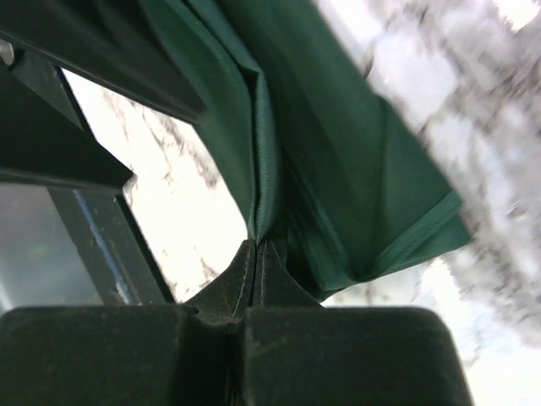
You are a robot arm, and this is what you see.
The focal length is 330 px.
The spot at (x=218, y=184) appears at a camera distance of 9 in.
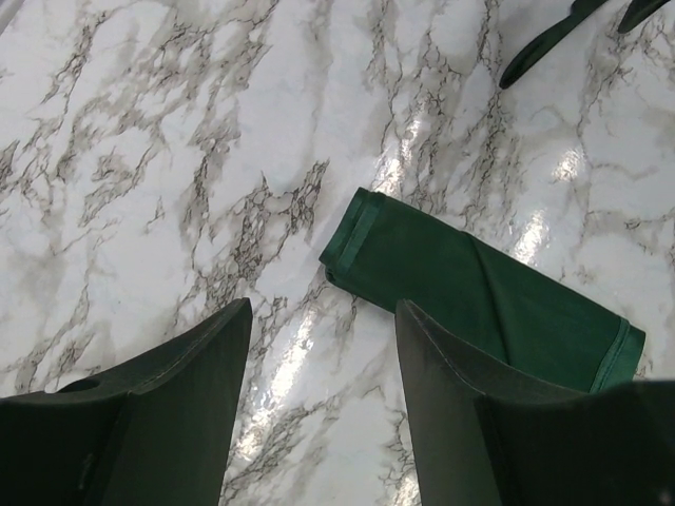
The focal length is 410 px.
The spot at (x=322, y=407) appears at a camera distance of 13 in.
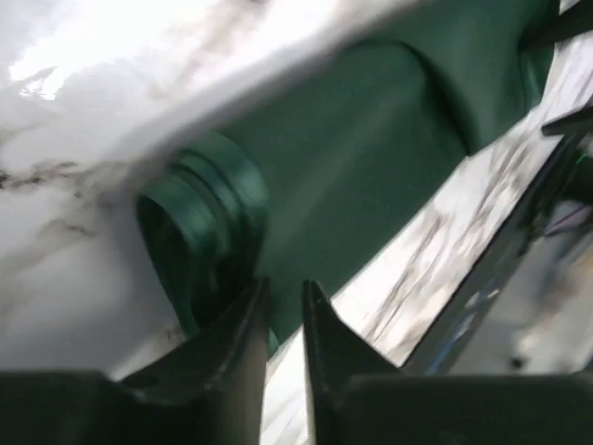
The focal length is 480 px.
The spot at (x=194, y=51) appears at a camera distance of 5 in.
